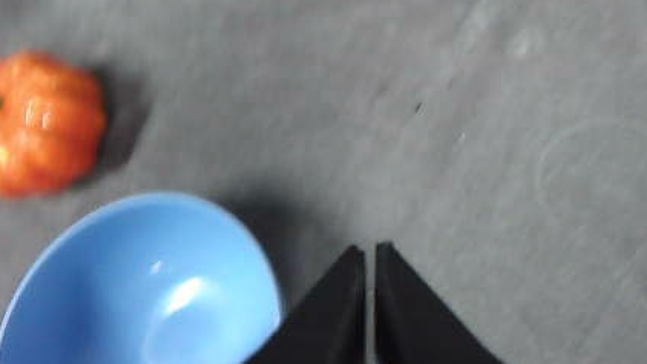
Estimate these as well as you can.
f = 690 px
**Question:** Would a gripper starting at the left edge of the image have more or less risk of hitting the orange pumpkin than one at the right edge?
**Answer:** more

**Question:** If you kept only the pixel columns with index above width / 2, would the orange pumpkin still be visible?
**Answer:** no

